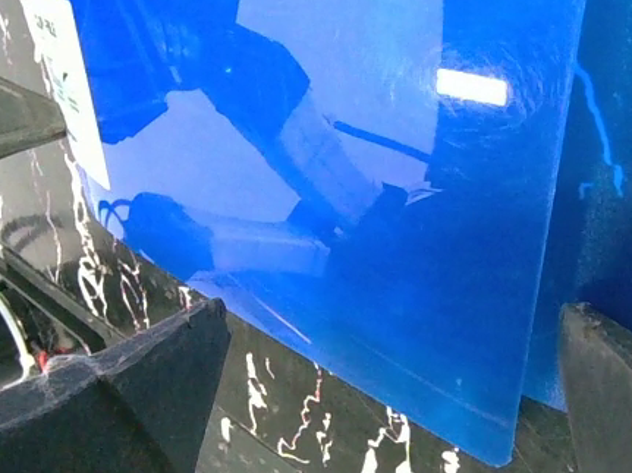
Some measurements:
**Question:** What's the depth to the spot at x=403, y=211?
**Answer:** 17.4 centimetres.

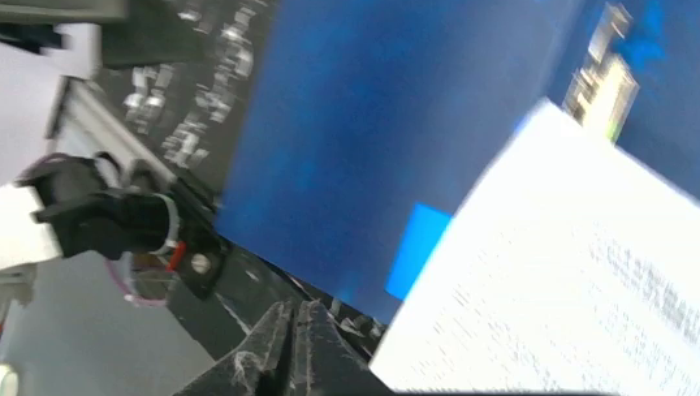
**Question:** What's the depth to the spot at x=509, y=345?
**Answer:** 36.9 centimetres.

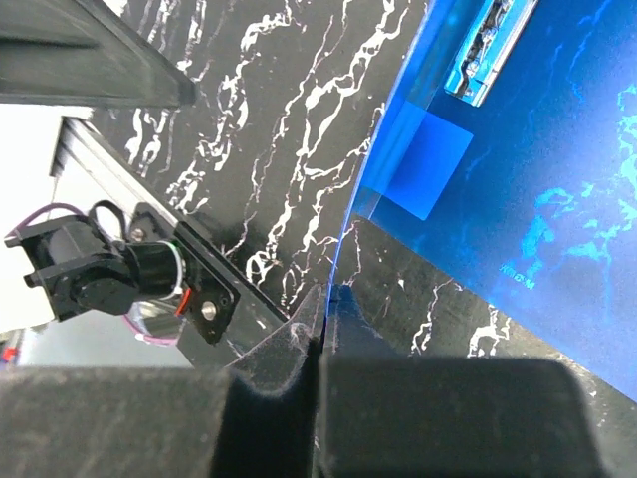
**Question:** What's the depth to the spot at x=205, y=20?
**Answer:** 46.7 centimetres.

